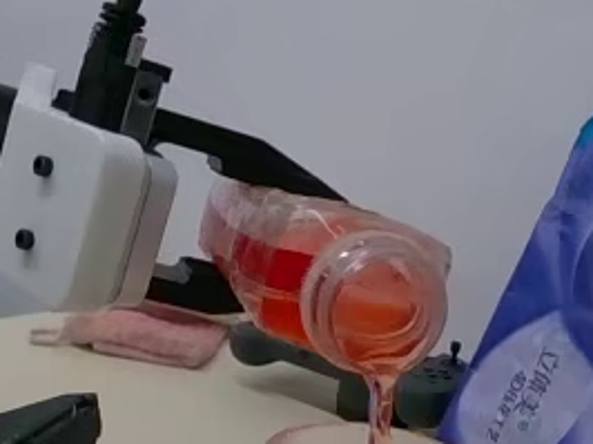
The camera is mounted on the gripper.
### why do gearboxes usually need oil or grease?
It cuts friction and wear between the gear teeth and helps carry heat away.

### Find the depth of the drink at [377, 442]. I need it in centimeters.
roughly 24.8 centimetres

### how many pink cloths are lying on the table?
just one

### how far away is point [146, 235] from the camera in this shot
I need it in centimeters.
roughly 25.2 centimetres

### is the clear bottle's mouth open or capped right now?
open, no cap

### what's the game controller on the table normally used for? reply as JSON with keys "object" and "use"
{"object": "game controller", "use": "sending control inputs to a video game or machine"}

### Give the depth of the bottle at [324, 275] relative to the camera. I need it in centimeters.
roughly 25.7 centimetres

### Point [547, 335] is how far from the bottle at [324, 275] (centimeters)?
roughly 38.8 centimetres

